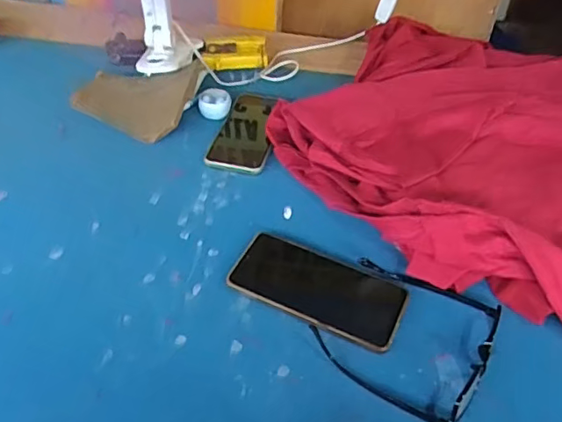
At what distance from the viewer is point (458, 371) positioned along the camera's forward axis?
19.33 inches

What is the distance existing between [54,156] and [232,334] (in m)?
0.355

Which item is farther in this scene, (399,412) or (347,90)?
(347,90)

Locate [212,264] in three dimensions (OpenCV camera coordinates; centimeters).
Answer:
(-7.4, 5.7, 57.6)

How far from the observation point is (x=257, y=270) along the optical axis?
21.82 inches

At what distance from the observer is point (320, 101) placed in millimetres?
690

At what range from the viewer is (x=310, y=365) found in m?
0.490

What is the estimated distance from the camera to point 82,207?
2.072 feet

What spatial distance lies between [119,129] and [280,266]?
0.312 meters

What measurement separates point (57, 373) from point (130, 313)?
0.083 metres

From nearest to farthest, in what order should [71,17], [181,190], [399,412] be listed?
[399,412] → [181,190] → [71,17]

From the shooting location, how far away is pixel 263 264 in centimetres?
55.8

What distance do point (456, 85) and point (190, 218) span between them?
0.401m

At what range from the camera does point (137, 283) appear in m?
0.556

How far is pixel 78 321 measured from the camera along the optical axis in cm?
52.4

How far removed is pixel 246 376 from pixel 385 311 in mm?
149

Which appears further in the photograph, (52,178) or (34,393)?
(52,178)

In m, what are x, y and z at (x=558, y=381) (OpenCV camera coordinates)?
(0.245, 0.151, 0.475)

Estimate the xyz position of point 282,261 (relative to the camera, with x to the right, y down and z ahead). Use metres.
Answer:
(0.001, 0.053, 0.562)

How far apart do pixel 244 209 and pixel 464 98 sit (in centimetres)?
32.5

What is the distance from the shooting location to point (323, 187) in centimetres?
64.3

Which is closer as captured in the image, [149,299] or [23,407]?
[23,407]

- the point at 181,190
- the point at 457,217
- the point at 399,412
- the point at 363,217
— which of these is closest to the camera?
the point at 399,412
